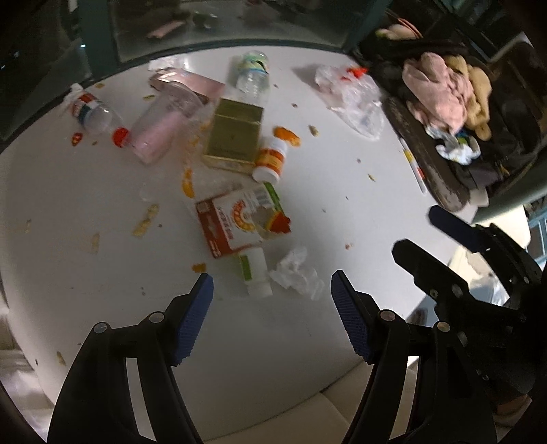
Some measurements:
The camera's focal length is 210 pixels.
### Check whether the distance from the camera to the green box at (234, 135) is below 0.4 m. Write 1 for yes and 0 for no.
1

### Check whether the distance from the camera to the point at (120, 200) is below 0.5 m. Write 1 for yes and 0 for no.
1

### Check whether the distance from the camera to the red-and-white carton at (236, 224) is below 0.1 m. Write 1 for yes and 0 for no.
0

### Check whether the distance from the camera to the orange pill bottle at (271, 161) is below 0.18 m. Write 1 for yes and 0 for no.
0

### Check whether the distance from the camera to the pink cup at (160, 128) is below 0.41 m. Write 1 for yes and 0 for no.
1

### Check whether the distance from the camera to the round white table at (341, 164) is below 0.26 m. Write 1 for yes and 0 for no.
0

